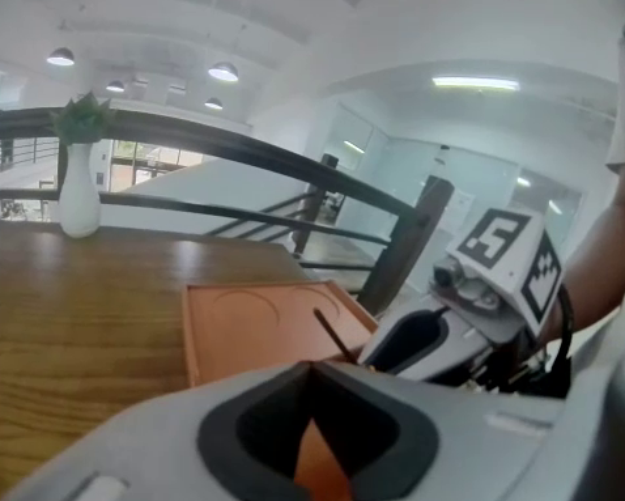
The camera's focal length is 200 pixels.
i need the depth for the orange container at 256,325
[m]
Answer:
0.218
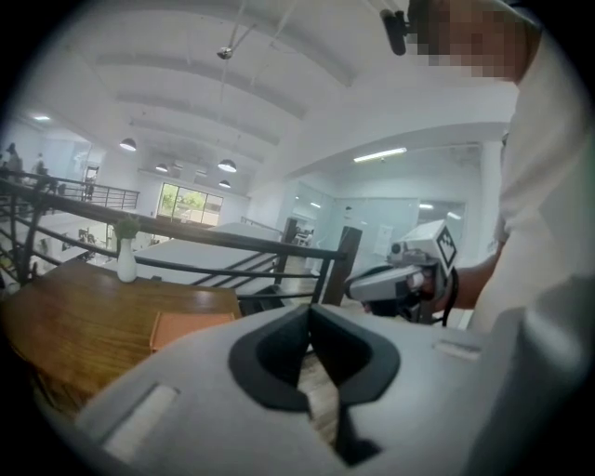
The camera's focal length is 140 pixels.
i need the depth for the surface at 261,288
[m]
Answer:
2.616
